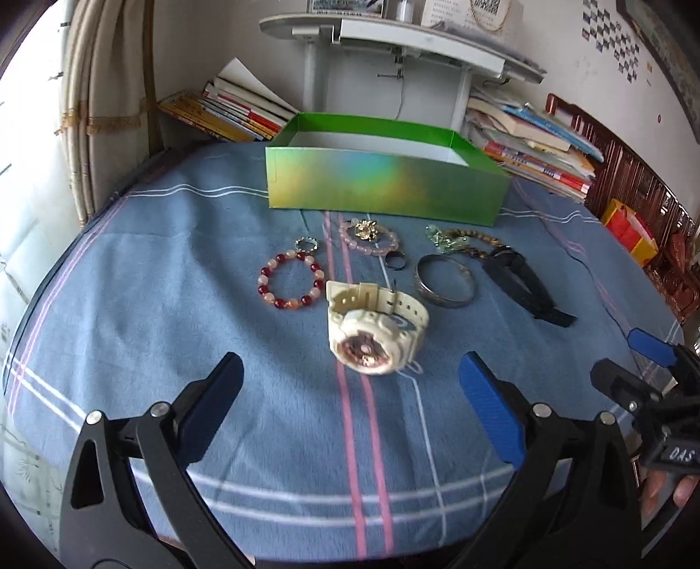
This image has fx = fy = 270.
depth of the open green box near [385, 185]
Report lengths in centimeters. 26.7 centimeters
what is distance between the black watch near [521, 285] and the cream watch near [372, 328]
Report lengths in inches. 7.4 inches
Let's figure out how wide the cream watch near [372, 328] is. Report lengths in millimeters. 56 millimeters
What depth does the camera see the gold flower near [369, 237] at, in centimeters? 25.7 centimeters
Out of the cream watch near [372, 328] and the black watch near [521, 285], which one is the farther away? the black watch
